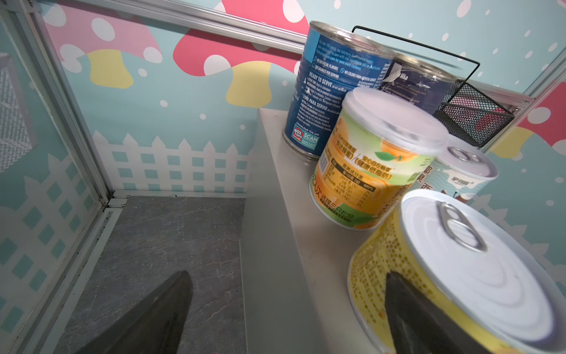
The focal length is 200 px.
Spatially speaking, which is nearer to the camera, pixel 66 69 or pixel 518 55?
pixel 66 69

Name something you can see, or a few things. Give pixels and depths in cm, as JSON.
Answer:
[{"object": "yellow can", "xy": [459, 276], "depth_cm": 8.4}]

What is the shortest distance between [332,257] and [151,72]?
1.545ft

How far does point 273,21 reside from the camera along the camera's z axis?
391mm

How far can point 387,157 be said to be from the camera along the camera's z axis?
12.5 cm

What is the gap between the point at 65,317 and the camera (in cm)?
33.8

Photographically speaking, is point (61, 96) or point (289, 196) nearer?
point (289, 196)

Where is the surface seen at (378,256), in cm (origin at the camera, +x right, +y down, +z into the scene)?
(5.1, 4.5, 11.0)

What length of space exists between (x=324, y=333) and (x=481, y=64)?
759 mm

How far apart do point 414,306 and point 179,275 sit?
3.80 inches

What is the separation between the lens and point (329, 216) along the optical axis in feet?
0.554

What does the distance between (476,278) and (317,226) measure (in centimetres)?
9.5

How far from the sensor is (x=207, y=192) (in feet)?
2.030

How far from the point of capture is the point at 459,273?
0.280 ft

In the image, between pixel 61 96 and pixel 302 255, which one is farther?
pixel 61 96

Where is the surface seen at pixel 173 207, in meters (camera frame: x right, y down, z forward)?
(-0.307, 0.093, 0.534)

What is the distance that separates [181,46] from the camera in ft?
1.261

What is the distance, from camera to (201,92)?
442 mm
